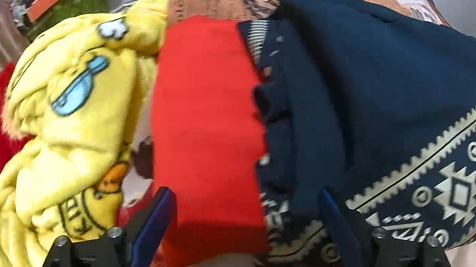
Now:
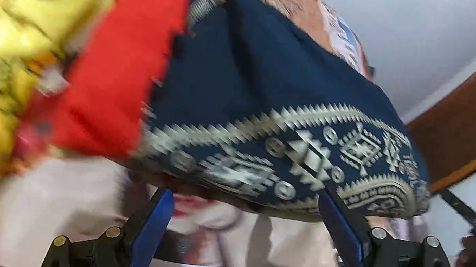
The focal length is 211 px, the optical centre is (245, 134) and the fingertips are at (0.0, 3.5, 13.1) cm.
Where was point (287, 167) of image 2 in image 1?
[440, 215]
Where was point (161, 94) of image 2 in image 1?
[277, 174]
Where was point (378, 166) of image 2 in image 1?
out of view
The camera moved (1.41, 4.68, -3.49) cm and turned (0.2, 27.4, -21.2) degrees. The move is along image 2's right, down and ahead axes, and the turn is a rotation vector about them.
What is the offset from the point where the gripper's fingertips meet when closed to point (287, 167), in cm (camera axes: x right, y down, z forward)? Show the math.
Match in image 1: (440, 215)
Lens distortion: too large to triangulate
Estimated depth ≈ 13.9 cm
Right of the camera ≈ 2.9 cm
Down from the camera ≈ 2.3 cm
From the fingertips = (right, down, depth) - fingertips = (2.9, 2.3, 13.9) - (0.0, 3.5, 13.1) = (2.9, -1.2, 0.8) cm
Would the fingertips close on that exact spot? maybe
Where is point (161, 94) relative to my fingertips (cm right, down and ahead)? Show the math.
Match in image 1: (277, 174)
Lens distortion: small
With the camera's turn undone = (277, 174) rotated by (-0.2, -27.4, 21.2) degrees = (157, 167)
Shift in y = 167 - 94 = 73 px
Pixels from centre = 167 - 134 = 33 px
Depth = (focal length * move down - pixels from centre * move ahead) / shift = (211 * 4.68 - 33 * (-3.49)) / 73 = (987.48 - (-115.17)) / 73 = 1102.65 / 73 = 15.1 cm
Right of the camera ≈ -6.5 cm
Down from the camera ≈ -3.1 cm
From the fingertips = (right, down, depth) - fingertips = (-6.5, -3.1, 15.1) - (0.0, 3.5, 13.1) = (-6.5, -6.6, 2.0) cm
Would the fingertips close on that exact spot? no
